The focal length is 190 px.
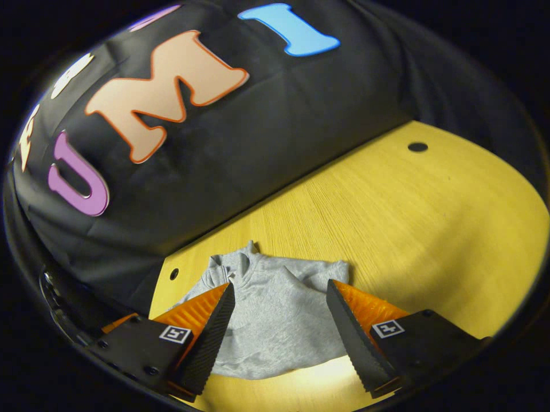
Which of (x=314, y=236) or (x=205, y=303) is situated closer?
(x=205, y=303)

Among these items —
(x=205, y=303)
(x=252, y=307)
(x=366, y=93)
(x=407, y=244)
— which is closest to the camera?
(x=205, y=303)

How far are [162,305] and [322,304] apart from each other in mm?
559

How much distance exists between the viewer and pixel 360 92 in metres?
0.340

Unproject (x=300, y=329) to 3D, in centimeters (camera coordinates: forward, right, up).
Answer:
(19.7, 3.4, -19.0)

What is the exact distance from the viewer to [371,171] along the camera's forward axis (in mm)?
424

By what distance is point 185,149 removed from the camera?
37.7 centimetres

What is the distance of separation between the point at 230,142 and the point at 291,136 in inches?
5.52

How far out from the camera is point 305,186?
21.05 inches

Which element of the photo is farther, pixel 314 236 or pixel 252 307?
pixel 314 236

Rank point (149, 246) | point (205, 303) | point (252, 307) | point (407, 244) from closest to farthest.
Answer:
point (205, 303), point (407, 244), point (252, 307), point (149, 246)

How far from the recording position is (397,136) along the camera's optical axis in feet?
1.530

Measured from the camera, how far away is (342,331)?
0.270ft

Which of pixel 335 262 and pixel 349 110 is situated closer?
pixel 335 262

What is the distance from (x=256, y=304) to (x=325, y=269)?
5.61 inches

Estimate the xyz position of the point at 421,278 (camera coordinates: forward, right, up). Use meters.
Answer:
(0.187, 0.216, -0.119)

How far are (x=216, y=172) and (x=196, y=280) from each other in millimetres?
354

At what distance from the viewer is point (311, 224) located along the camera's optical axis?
40.8cm

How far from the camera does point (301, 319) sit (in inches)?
8.16

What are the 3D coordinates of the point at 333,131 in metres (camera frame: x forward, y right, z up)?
(0.406, 0.143, 0.208)

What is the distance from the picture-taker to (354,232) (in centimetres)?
32.8

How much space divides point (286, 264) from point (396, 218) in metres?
0.231

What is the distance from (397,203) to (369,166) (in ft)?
0.587
